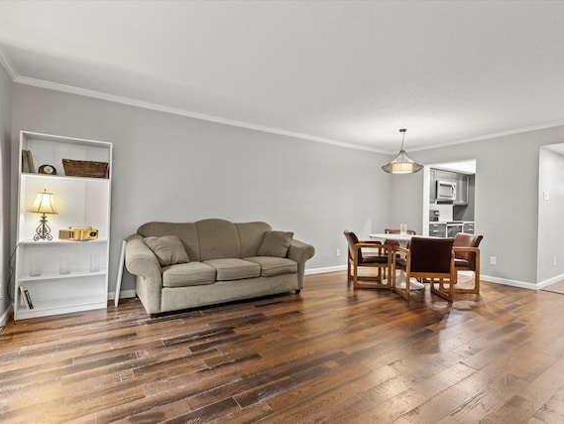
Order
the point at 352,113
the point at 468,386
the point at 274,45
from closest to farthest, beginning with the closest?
the point at 468,386
the point at 274,45
the point at 352,113

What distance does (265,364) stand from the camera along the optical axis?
2279 millimetres

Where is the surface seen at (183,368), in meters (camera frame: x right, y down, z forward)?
(-0.70, 1.11, 2.21)

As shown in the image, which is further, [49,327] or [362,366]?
[49,327]

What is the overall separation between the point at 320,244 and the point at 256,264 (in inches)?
84.3

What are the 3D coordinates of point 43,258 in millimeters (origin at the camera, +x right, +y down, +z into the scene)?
(-2617, 511, 3407)

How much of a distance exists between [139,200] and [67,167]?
2.88ft

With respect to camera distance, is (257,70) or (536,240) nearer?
(257,70)

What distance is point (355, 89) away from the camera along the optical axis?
344 centimetres

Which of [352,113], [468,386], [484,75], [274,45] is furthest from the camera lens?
[352,113]

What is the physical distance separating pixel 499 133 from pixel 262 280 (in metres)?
4.49

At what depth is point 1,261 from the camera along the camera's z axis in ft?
9.56

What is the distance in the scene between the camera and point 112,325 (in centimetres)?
299

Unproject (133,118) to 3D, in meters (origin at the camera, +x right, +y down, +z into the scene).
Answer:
(-1.90, -1.19, 3.97)

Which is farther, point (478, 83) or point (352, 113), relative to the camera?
point (352, 113)

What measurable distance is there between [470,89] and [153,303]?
4024mm

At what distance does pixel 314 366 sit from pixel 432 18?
8.48 feet

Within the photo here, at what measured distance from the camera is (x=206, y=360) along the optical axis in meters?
2.33

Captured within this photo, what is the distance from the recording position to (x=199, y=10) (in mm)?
2122

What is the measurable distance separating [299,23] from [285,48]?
36 cm

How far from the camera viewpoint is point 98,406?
177cm

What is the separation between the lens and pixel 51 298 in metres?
3.44

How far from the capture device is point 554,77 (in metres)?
3.02
